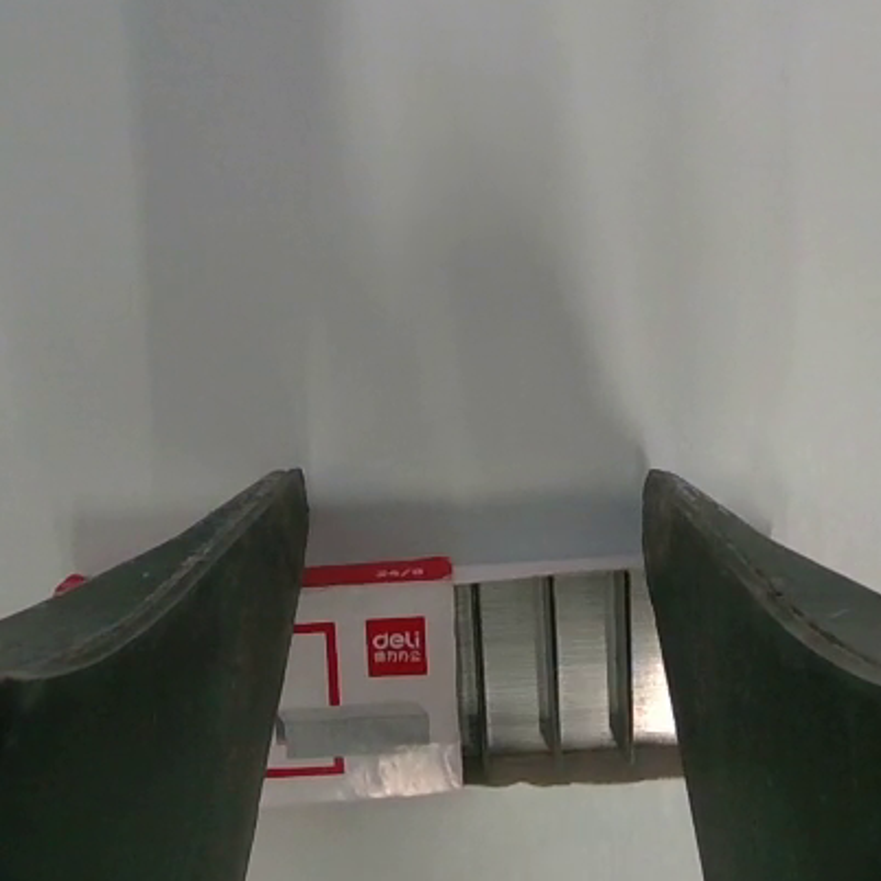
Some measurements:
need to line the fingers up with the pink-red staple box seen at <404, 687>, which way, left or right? left
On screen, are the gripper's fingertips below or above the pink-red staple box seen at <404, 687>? above
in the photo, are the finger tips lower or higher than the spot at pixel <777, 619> higher
